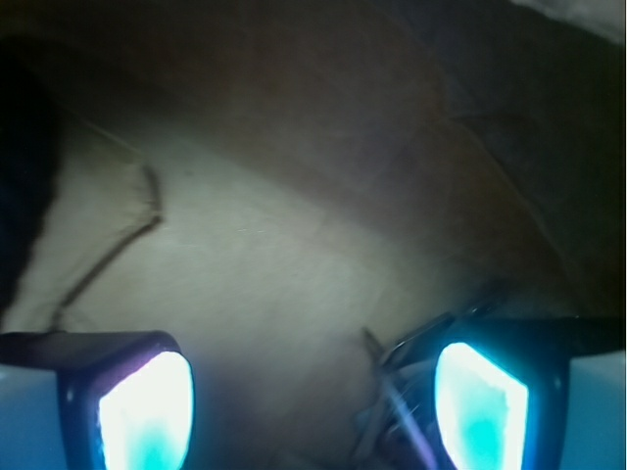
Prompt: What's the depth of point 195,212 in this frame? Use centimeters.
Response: 10.8 cm.

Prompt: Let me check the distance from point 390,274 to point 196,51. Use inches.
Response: 3.7 in.

